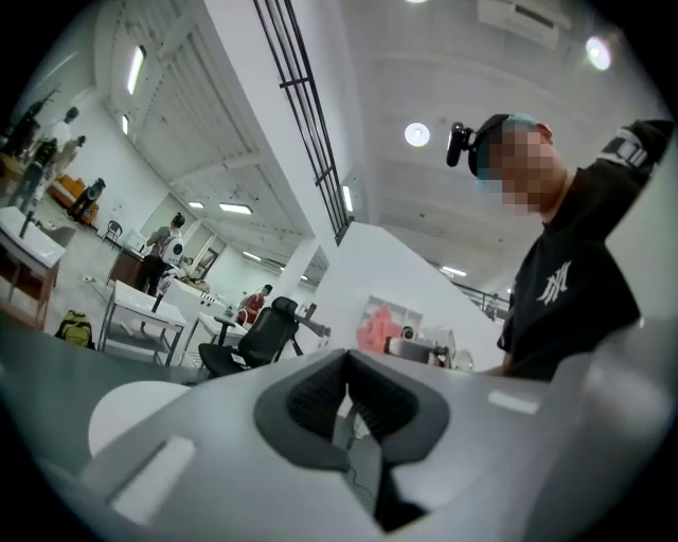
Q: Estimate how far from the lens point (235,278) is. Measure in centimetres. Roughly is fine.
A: Around 605 cm.
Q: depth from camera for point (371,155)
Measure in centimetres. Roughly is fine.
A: The depth is 381 cm.
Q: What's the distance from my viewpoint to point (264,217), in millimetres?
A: Around 3445 mm.
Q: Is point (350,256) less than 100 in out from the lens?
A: No.
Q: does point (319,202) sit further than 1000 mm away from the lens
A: Yes.
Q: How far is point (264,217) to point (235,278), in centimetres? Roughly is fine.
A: roughly 413 cm
